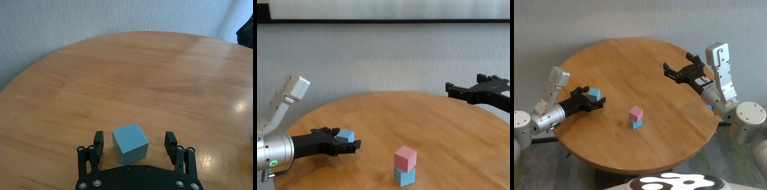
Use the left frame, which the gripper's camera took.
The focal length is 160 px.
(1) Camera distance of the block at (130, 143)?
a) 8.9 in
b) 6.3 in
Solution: b
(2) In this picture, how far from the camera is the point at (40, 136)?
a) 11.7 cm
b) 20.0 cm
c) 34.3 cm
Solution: b
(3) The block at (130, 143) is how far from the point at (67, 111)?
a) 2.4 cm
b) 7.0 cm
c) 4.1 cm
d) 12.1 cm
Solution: d
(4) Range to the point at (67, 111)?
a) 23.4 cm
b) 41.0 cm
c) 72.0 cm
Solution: a
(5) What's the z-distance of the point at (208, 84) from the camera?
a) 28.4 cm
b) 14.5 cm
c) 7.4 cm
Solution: a
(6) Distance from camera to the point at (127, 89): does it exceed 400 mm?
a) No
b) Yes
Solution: a
